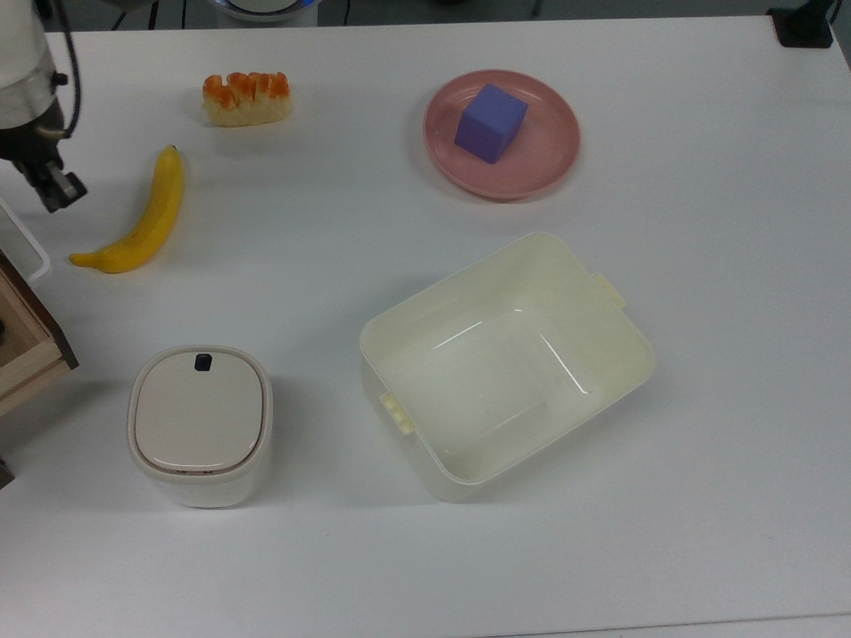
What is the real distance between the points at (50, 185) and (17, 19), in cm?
23.1
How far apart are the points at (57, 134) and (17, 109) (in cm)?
7.1
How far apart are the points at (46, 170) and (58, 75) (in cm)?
9.6
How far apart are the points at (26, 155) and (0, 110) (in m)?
0.070
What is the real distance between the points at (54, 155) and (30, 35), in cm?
13.2
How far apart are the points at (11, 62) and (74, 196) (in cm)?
16.1
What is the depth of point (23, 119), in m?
0.617
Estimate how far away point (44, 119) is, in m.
0.644
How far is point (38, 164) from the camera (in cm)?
68.6
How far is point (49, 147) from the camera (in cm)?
67.4
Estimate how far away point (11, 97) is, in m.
0.591
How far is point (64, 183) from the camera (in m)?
0.705
